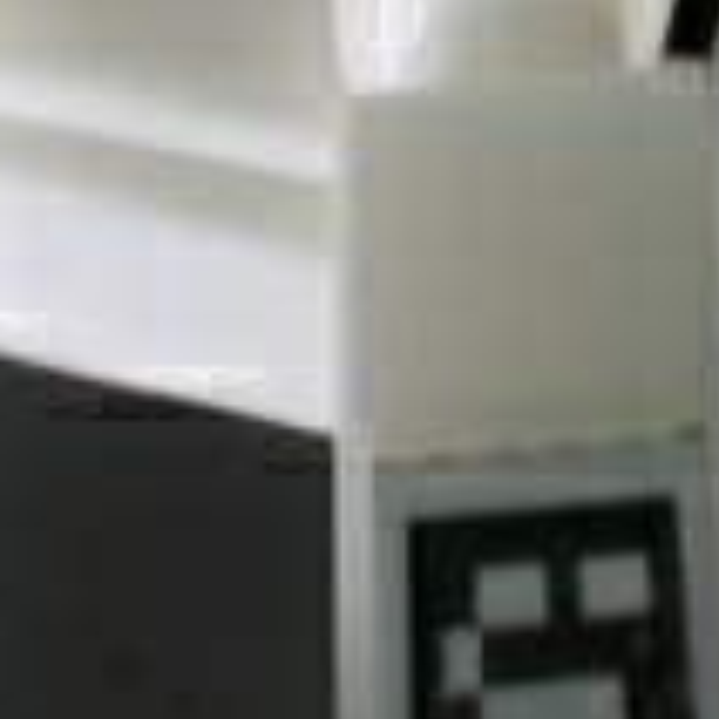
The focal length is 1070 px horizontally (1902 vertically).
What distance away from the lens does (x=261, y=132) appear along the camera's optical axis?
4.67 inches

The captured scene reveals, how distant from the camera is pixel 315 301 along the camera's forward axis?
0.408 feet

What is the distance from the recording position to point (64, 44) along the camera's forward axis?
0.392 feet

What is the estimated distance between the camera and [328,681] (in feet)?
0.790

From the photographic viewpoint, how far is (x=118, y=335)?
130 millimetres

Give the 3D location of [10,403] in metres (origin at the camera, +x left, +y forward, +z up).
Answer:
(0.061, 0.198, -0.004)

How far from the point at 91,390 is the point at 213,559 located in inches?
1.43

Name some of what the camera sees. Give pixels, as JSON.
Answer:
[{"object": "tagged leg", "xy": [546, 423]}]

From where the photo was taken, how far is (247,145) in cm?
11.9

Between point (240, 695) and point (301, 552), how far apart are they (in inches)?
1.65

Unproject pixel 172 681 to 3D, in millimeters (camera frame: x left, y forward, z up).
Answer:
(41, 246, -40)

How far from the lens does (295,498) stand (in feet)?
0.673

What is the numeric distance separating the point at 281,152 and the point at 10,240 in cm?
3.0

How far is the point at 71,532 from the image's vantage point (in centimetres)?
21.7
